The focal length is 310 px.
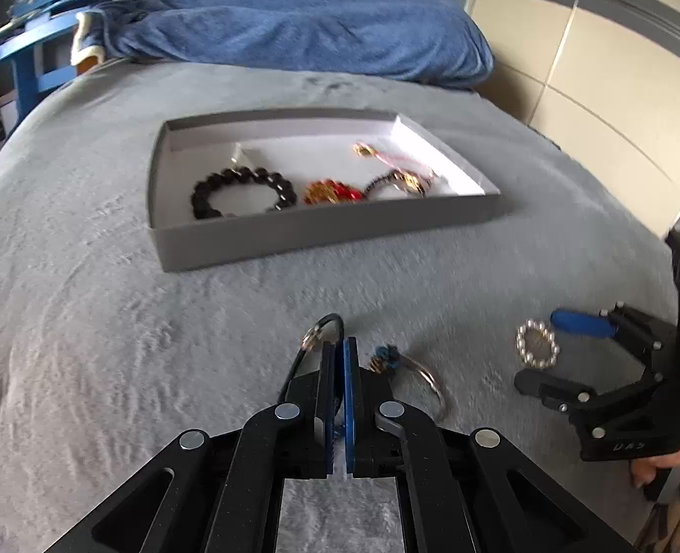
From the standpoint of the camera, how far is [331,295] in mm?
184

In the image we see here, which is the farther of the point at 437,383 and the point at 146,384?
the point at 437,383

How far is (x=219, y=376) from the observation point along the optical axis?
137 millimetres

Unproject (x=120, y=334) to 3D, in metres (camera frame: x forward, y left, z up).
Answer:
(0.136, 0.121, -0.032)

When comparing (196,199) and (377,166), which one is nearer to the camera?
(196,199)

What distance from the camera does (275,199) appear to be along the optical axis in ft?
0.78

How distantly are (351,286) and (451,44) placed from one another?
98.9cm

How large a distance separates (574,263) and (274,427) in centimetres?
35.5

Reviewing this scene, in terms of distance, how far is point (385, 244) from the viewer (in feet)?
0.74

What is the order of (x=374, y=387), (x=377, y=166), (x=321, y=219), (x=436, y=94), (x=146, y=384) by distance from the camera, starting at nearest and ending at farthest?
(x=374, y=387) < (x=146, y=384) < (x=321, y=219) < (x=377, y=166) < (x=436, y=94)

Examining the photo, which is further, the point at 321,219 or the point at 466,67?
the point at 466,67

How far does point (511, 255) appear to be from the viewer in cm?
25.3

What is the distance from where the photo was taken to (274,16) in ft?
2.13

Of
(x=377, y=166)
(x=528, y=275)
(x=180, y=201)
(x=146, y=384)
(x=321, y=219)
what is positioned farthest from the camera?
(x=377, y=166)

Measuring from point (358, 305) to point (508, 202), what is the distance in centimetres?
26.9

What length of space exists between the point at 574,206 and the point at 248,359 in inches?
20.75

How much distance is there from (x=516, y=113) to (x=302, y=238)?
167.6 cm

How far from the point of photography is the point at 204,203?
204 millimetres

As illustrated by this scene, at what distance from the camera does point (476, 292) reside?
0.689 feet

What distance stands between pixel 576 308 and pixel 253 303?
0.27m

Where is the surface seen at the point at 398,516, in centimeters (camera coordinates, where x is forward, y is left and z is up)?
(10.4, -2.6, -10.7)

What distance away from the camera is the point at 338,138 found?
1.120 ft

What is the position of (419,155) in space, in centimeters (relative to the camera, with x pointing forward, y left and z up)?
(34.6, -9.7, 14.7)
